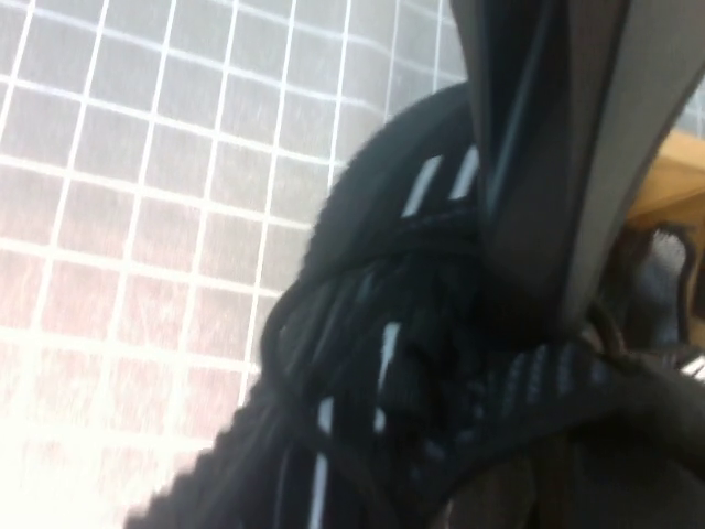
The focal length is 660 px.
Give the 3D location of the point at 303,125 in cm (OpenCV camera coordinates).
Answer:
(-2.7, -10.0, 45.1)

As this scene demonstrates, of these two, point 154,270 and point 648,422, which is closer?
point 648,422

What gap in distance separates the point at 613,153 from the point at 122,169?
0.340 m

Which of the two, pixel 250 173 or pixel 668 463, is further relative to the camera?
pixel 250 173

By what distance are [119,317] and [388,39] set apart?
28.2 centimetres

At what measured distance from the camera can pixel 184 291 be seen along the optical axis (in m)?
0.395

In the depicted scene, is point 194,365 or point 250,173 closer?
point 194,365

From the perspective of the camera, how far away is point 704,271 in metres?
0.438

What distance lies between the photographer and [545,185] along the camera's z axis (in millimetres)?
115

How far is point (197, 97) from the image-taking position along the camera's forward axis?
42.5 centimetres

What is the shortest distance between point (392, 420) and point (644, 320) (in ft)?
1.192

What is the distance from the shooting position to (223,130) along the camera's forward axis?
427mm

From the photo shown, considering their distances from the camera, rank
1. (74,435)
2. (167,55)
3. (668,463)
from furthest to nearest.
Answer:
(167,55) → (74,435) → (668,463)

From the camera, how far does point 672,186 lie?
0.416 m

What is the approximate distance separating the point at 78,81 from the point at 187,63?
0.223ft

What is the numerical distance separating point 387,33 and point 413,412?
43.3cm

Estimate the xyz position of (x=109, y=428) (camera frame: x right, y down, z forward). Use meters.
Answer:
(-0.127, 0.085, 0.363)

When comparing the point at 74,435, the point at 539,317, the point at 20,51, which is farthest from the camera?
the point at 20,51

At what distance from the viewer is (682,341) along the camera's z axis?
0.432m

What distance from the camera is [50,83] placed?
0.390 metres

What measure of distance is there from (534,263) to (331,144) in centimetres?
34.7

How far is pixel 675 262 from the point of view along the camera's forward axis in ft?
1.455

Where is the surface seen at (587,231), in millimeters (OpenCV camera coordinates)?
(42, -7, 115)
